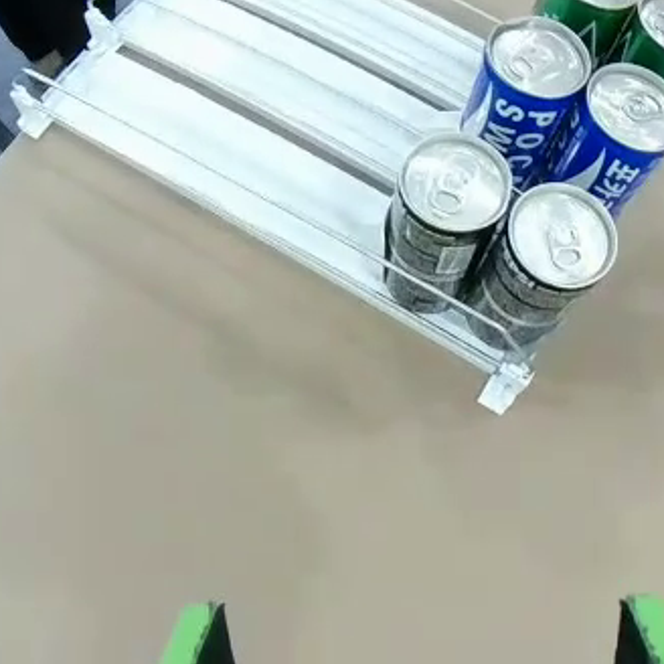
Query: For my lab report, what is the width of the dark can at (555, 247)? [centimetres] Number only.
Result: 4.7
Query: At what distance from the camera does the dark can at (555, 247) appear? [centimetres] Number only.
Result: 32.1
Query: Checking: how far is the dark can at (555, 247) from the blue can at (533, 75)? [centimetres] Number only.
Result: 8.5
